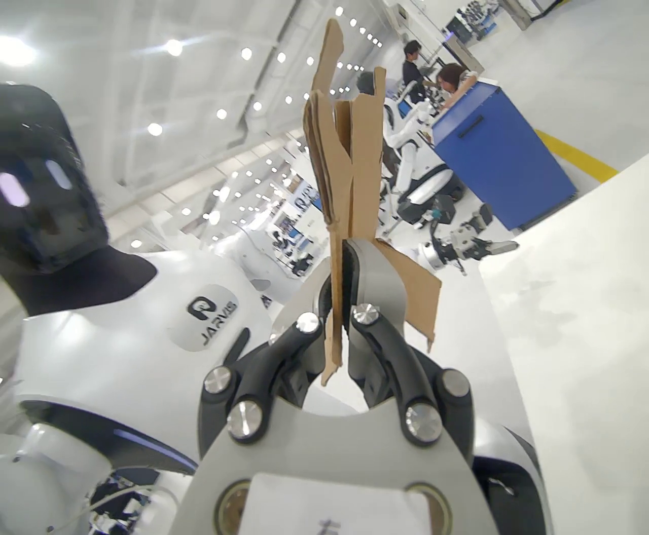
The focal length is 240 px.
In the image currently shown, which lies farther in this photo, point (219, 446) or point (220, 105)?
point (220, 105)

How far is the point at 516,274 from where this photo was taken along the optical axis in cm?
60.6

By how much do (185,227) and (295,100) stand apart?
14.297 feet

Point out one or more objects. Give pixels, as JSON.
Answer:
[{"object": "carton", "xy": [349, 166]}]

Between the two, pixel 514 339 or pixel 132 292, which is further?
pixel 514 339

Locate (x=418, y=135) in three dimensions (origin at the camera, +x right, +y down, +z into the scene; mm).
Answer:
(798, -1141, 2244)

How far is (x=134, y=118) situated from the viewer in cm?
360.9

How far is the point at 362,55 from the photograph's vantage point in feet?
19.055

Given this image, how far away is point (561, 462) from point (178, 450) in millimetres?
524

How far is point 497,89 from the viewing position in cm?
116.5

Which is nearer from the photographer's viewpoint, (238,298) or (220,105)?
(238,298)

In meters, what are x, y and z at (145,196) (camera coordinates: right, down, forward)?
(-3.585, -1.191, 4.473)

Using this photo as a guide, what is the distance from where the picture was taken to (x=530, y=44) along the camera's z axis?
3872 millimetres

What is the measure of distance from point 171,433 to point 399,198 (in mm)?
2928

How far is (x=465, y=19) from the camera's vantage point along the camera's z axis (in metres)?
4.619

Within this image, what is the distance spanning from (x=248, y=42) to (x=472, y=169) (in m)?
5.103

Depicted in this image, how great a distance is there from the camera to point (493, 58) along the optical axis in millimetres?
4516

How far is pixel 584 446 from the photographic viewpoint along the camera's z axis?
0.319m
